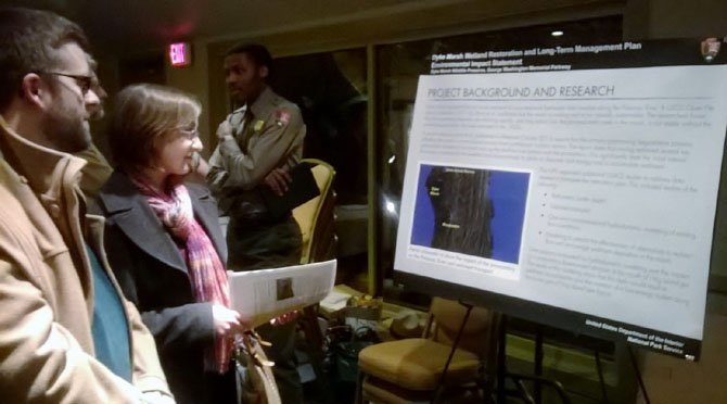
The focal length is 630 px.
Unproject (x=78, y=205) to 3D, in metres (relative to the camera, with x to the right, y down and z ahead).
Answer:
(-0.49, 0.01, 1.08)

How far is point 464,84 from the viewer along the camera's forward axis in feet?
5.47

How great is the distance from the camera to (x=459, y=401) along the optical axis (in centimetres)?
222

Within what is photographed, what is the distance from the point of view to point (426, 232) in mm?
1719

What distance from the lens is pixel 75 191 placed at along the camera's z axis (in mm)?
1040

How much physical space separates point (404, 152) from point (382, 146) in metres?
0.14

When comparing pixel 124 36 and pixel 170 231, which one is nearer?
pixel 170 231

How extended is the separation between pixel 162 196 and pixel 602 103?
1066mm

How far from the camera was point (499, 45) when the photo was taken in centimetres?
297

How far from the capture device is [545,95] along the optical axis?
1510 mm

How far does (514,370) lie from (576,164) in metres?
1.69

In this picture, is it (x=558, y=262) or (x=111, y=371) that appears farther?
(x=558, y=262)

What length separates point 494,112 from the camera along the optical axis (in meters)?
1.60

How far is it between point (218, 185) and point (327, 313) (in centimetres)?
115

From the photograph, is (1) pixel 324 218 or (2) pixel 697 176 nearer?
(2) pixel 697 176

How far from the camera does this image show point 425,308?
3553mm

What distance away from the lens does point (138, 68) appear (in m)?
5.06

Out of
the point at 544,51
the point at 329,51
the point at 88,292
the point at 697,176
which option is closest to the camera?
the point at 88,292

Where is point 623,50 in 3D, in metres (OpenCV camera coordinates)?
(0.58, -0.34, 1.39)

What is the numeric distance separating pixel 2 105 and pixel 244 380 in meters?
0.97

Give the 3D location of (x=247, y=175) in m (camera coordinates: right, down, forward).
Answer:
(-0.46, -0.11, 2.52)

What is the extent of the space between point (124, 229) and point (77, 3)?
285 cm

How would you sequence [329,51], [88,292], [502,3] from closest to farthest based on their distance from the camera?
1. [88,292]
2. [502,3]
3. [329,51]
